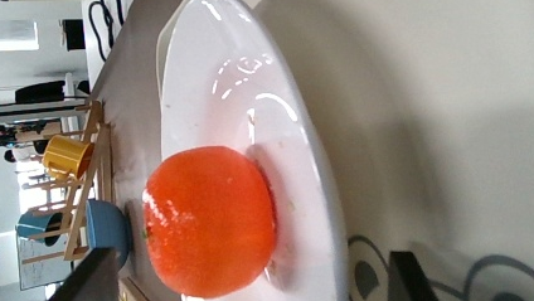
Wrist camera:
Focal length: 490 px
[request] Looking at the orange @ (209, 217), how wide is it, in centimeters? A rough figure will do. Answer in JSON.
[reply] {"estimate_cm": 6}
